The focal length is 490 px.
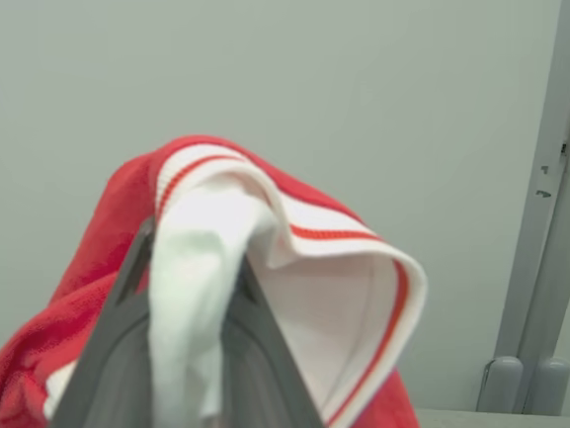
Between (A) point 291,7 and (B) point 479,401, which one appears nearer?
(A) point 291,7

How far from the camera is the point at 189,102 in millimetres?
565

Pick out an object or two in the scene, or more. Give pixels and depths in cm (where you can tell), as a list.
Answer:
- pale wall panel (171,14): 53.0 cm
- red garment (13,419)

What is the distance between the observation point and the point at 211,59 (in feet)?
1.807

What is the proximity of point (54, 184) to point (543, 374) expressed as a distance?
67.9 centimetres

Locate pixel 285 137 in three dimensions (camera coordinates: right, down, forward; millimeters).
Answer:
(0, -90, 588)

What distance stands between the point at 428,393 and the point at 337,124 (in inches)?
15.63

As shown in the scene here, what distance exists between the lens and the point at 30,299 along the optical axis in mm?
634

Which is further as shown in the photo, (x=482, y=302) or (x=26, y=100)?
(x=482, y=302)

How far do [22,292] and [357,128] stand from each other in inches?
19.67

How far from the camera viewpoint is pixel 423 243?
0.646 meters

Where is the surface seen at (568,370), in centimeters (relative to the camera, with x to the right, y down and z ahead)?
(35.5, 19.9, 70.3)

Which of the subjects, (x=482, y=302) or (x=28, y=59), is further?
(x=482, y=302)

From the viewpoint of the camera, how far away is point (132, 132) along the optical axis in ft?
1.869

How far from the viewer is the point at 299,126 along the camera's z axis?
23.06 inches

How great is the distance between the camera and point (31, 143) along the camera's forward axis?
56.2cm

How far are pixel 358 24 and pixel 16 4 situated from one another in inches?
15.40

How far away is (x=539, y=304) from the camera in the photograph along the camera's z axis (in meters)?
0.688
